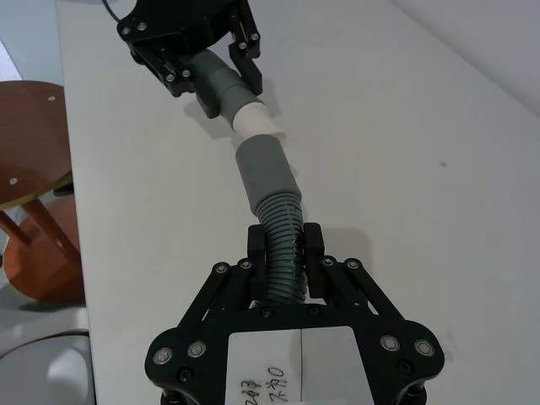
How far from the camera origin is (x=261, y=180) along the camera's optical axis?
177 mm

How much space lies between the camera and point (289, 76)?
370 millimetres

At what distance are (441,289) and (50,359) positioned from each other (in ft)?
2.185

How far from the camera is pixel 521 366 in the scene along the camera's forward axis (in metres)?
0.202

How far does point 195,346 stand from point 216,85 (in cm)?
15.8

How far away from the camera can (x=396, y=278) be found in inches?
9.27

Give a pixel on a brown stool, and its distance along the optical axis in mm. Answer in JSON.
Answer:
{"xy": [25, 168], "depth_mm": 632}

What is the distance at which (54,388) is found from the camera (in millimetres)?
560

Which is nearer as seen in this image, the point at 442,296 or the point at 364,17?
the point at 442,296

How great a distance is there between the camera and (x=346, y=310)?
118mm

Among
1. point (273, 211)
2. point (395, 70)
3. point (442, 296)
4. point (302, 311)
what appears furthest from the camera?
point (395, 70)

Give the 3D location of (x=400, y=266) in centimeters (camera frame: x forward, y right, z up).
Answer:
(24.0, 9.4, -4.6)

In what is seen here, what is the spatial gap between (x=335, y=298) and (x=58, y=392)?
0.633 metres

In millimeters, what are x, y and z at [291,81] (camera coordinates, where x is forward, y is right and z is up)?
(365, 22, 133)

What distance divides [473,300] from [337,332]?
165 millimetres

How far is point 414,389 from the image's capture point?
3.96 inches

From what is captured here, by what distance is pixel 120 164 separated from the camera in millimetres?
302

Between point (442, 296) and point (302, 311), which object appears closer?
point (302, 311)
